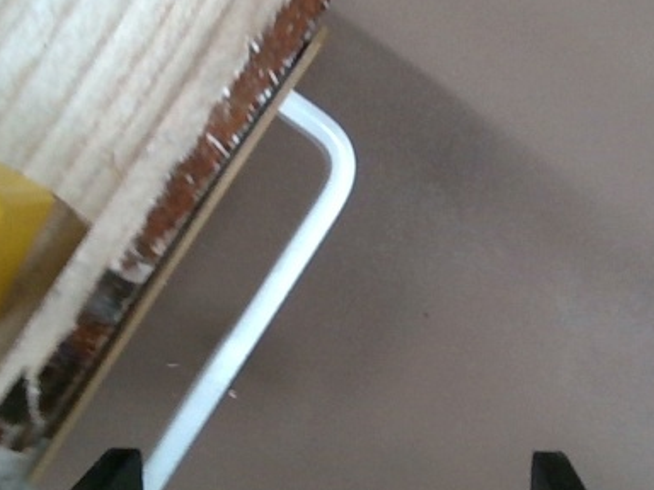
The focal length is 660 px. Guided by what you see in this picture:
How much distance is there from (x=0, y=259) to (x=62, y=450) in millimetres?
183

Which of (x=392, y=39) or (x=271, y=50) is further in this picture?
(x=392, y=39)

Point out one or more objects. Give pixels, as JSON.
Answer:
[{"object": "handle", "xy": [276, 290]}]

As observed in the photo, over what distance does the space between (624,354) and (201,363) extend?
0.737ft

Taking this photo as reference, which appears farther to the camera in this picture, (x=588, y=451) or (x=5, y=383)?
(x=588, y=451)

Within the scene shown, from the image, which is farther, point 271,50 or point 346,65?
point 346,65

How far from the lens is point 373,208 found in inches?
13.15

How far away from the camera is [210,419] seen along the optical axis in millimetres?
332

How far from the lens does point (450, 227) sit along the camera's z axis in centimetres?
33.8

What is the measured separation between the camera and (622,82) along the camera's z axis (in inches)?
13.49

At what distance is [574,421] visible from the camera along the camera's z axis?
13.75 inches

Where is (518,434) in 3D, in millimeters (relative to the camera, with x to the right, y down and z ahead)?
(103, 102, 347)

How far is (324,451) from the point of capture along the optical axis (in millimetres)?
338

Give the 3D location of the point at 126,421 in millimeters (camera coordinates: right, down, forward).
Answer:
(-96, 85, 329)

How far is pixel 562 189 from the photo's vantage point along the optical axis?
1.125 feet

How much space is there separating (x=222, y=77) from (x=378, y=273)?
204 millimetres

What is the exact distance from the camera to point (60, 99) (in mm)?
204

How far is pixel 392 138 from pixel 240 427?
0.537 ft
